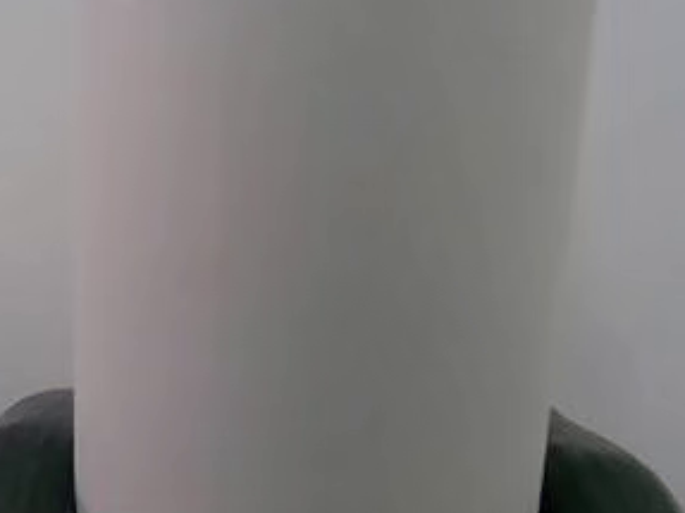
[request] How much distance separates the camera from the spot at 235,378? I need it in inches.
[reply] 2.3
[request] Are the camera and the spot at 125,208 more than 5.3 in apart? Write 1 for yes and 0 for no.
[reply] 0
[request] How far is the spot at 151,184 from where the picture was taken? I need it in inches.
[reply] 2.4
